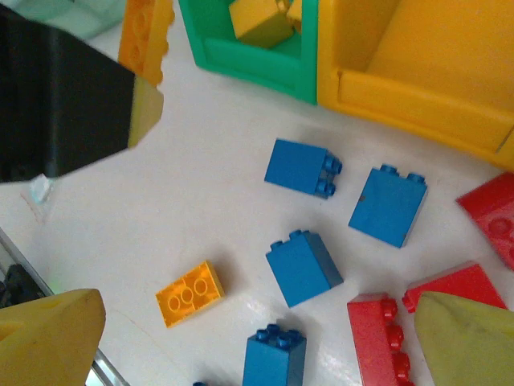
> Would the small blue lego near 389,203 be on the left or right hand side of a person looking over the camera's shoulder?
right
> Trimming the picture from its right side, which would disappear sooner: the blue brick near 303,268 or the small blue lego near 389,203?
the small blue lego
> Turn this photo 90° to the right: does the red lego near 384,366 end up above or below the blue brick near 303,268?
below
